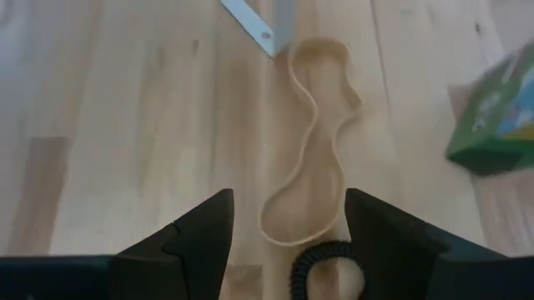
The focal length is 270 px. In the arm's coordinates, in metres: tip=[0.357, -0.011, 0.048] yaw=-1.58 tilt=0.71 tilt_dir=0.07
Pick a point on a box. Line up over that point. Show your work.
Box: at (492, 141)
Going straight down, the gripper lands at: (292, 218)
Error right in the picture ≈ 0.106 m
Error up in the picture ≈ 0.034 m
Picture right, in the arm's axes = (cos(yaw), sin(yaw)) = (cos(-1.58), sin(-1.58)) = (-0.009, -1.000)
Picture up, in the arm's axes = (-sin(yaw), cos(yaw)) = (1.000, -0.009)
Move = error right · picture right + error up · picture up = 0.106 · (-0.009, -1.000) + 0.034 · (1.000, -0.009) = (0.033, -0.106) m
New position = tip + move = (0.357, -0.011) + (0.033, -0.106) = (0.390, -0.117) m
Distance to move = √(0.033² + (-0.106)²) = 0.111 m
Lined up already (within 0.02 m)? 0.111 ≥ 0.02, so no
